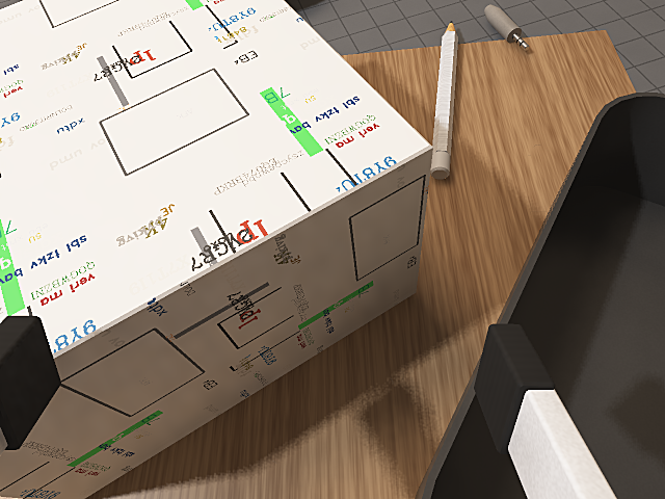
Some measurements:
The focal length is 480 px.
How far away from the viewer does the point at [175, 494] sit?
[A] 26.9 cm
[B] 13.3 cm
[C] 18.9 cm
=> [C]
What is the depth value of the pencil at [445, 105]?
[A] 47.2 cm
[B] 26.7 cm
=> [B]
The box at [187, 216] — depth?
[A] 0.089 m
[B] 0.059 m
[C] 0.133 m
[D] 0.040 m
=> [C]
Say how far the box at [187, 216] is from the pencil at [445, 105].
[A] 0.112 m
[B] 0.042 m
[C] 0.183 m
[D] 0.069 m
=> [C]
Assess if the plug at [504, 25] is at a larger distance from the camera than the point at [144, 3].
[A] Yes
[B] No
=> [A]
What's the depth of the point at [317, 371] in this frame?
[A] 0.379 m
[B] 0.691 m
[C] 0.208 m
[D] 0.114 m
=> [C]
